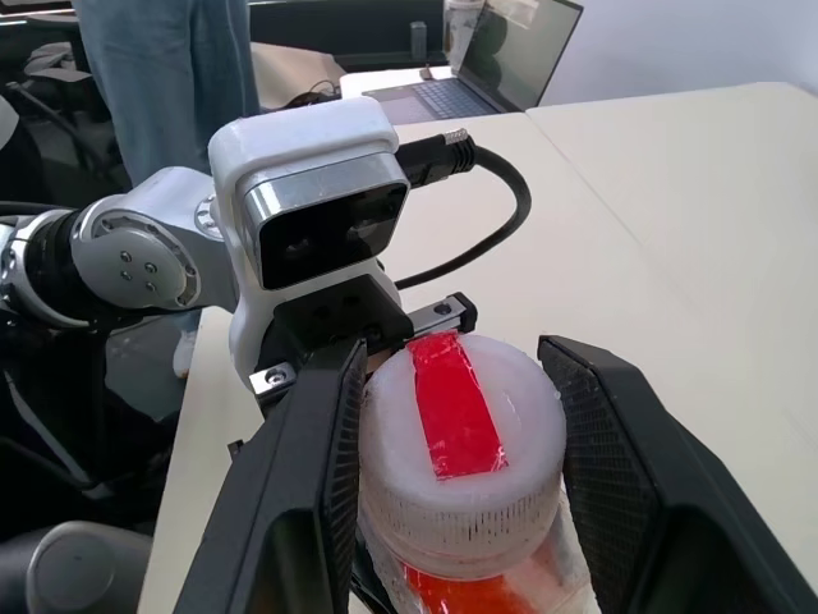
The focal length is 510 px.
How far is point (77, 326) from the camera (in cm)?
28.4
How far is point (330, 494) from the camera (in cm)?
6.1
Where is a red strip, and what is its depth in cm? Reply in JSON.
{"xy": [460, 441], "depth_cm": 8.2}
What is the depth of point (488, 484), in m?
0.077
